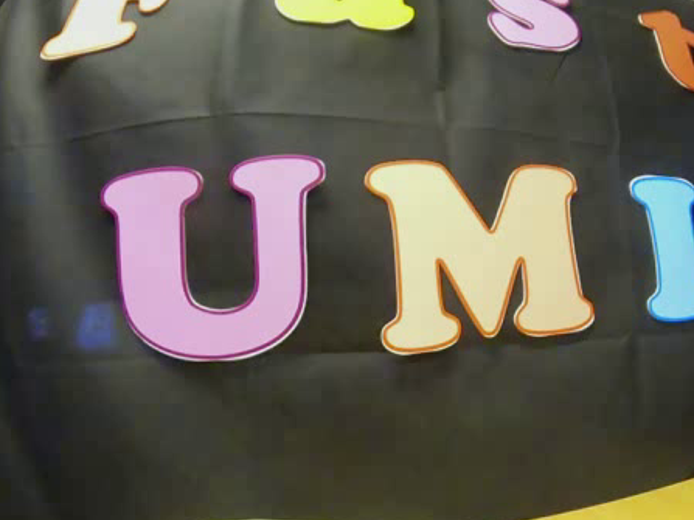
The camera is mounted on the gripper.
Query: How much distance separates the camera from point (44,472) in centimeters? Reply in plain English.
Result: It's 56.7 cm away.
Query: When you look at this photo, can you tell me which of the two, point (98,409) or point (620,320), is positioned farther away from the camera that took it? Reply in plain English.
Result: Looks like point (620,320).
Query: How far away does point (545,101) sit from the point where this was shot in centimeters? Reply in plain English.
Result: 75.0 cm, roughly.
